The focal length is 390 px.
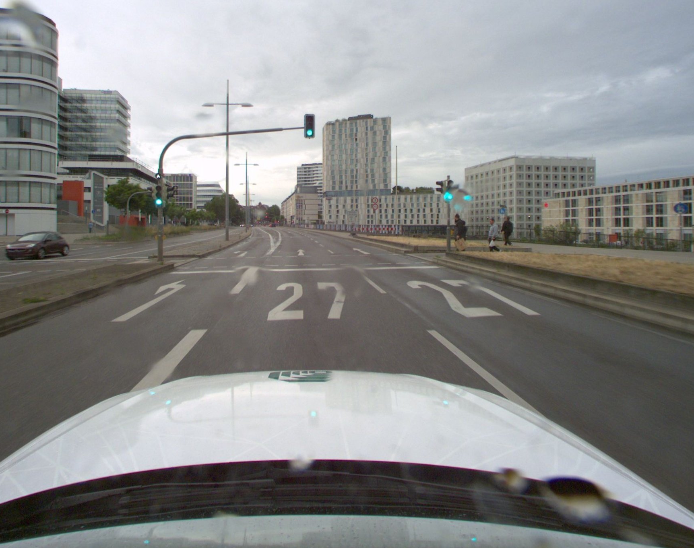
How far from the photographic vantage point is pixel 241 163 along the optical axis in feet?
221

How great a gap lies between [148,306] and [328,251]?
574 inches

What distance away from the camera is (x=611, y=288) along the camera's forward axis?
7.84m

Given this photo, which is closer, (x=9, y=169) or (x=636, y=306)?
(x=636, y=306)

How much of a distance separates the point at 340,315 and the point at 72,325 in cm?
436

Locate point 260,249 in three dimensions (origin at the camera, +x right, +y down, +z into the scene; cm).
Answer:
(-559, -155, 2431)

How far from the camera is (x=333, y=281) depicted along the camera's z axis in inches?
411

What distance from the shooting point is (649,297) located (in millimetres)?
7079

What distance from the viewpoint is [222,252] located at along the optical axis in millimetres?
21525

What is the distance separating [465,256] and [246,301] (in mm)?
8706

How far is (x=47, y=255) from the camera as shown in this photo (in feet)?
64.0

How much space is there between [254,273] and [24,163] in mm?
42592

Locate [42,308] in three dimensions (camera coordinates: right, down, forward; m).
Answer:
(-5.42, 0.63, 6.41)

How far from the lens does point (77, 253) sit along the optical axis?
23.9 m

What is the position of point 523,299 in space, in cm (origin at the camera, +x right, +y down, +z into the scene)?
(327, 44, 804)

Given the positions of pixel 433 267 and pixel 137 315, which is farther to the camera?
pixel 433 267

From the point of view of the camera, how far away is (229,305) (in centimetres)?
728

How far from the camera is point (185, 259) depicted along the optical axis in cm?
1664

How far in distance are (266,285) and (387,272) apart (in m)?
4.17

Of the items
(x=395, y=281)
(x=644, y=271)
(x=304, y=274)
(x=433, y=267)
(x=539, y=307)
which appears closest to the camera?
(x=539, y=307)

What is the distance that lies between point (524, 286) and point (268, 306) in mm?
5897

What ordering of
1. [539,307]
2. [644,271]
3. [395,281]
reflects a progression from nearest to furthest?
[539,307], [644,271], [395,281]
